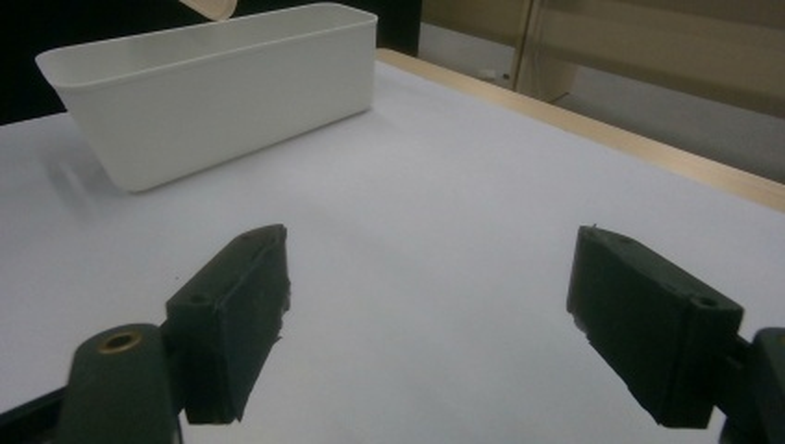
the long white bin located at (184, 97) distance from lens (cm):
30.0
